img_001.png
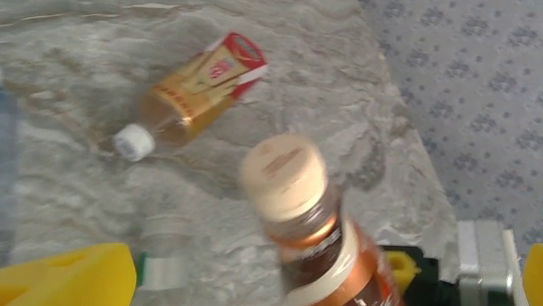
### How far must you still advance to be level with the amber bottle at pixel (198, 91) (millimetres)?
284

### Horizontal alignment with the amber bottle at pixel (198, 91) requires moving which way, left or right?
left

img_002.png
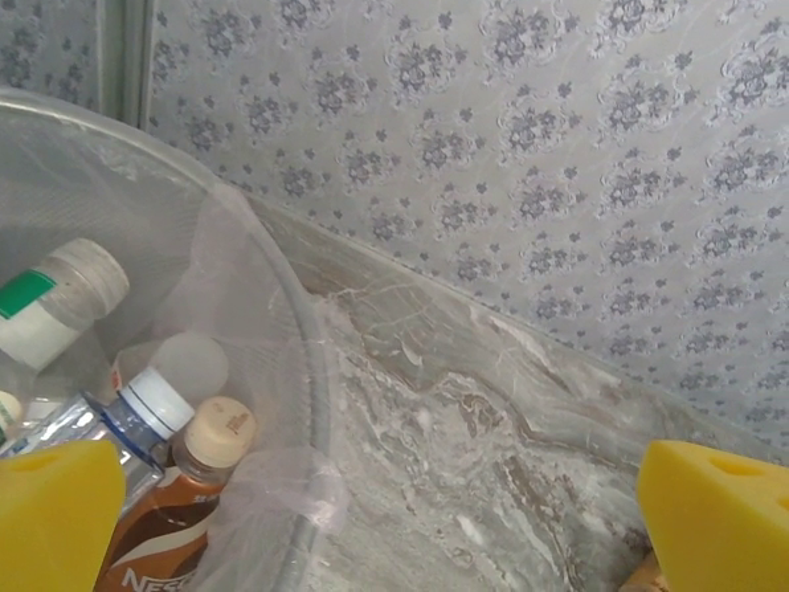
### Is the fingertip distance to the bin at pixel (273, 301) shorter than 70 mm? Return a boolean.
false

